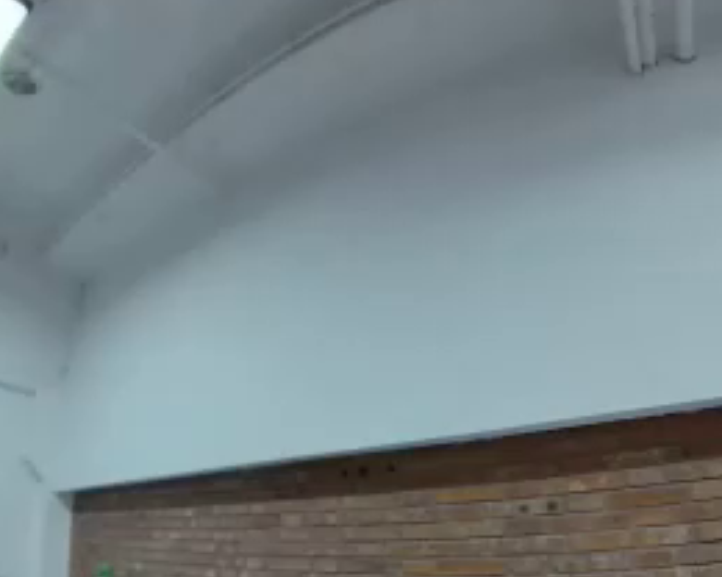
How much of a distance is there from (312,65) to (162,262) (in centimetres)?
148.1

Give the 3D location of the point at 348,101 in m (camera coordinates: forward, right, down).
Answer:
(2.206, -0.055, -0.956)

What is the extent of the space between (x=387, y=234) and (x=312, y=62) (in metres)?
0.99

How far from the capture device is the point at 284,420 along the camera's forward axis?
1.53 metres

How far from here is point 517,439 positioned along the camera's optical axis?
121.3 cm

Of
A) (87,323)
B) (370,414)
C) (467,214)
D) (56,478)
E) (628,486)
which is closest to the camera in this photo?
(628,486)

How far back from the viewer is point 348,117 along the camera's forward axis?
2283mm

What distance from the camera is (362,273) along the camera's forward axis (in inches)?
66.83

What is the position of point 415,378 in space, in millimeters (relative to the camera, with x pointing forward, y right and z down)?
(1355, 180, 288)

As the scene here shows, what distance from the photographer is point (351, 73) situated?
6.883 feet

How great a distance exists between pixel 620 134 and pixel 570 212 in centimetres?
40.3

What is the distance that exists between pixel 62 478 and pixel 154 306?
139.8cm

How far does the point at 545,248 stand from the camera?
4.510ft

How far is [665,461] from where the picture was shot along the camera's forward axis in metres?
0.98

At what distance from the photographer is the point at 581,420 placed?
1.06 meters

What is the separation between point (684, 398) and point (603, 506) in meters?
0.37

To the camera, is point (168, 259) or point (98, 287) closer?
point (168, 259)

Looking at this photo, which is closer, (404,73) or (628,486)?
(628,486)

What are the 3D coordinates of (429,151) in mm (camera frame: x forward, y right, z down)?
(1861, 285, -589)

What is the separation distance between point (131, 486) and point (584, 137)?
2785 millimetres

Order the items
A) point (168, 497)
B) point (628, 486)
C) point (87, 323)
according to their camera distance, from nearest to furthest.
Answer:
1. point (628, 486)
2. point (168, 497)
3. point (87, 323)

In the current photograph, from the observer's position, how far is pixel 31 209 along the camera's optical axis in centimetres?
266.1

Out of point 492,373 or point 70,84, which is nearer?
point 492,373
